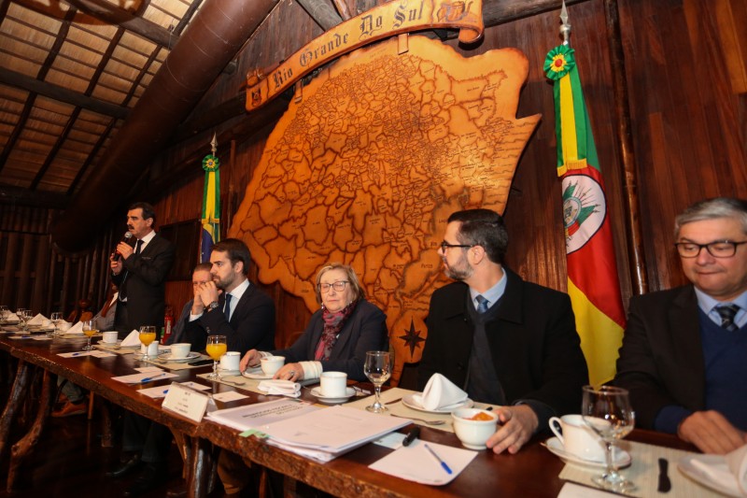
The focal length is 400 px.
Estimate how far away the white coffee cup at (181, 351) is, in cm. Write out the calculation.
Edge pixels: (170, 351), (190, 351)
Actual size ≈ 9.8 cm
Size in the image = 190 - 170 = 20 px
Depth = focal length * actual size / size in the image = 400 * 9.8 / 20 = 196.0 cm
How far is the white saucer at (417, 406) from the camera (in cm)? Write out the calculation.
Edge pixels: (401, 398), (471, 406)
Actual size ≈ 20.4 cm
Size in the image = sqrt((471 - 401)^2 + (406 - 398)^2) = 70 px
Depth = focal length * actual size / size in the image = 400 * 20.4 / 70 = 116.6 cm
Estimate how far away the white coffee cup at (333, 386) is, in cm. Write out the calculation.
Edge pixels: (319, 385), (346, 385)
Actual size ≈ 8.2 cm
Size in the image = 346 - 319 = 27 px
Depth = focal length * actual size / size in the image = 400 * 8.2 / 27 = 121.5 cm
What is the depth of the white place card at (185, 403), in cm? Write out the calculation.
Edge pixels: (166, 394), (206, 411)
Actual size ≈ 12.2 cm
Size in the image = sqrt((206 - 166)^2 + (411 - 394)^2) = 43 px
Depth = focal length * actual size / size in the image = 400 * 12.2 / 43 = 113.5 cm
